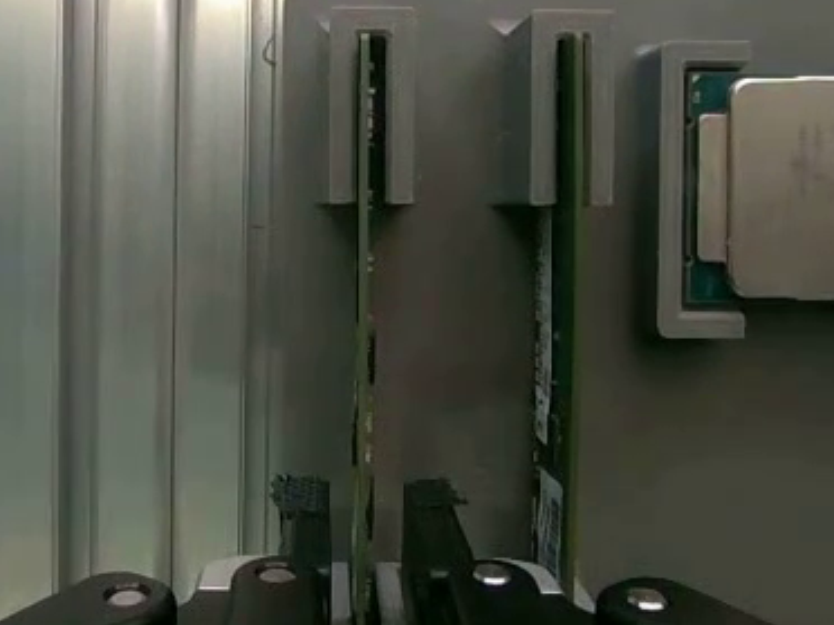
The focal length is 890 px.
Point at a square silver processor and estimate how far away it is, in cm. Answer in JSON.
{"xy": [828, 151], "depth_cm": 16.8}
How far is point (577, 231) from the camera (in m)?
0.15
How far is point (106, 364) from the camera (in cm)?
18.9
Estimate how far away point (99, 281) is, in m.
0.19
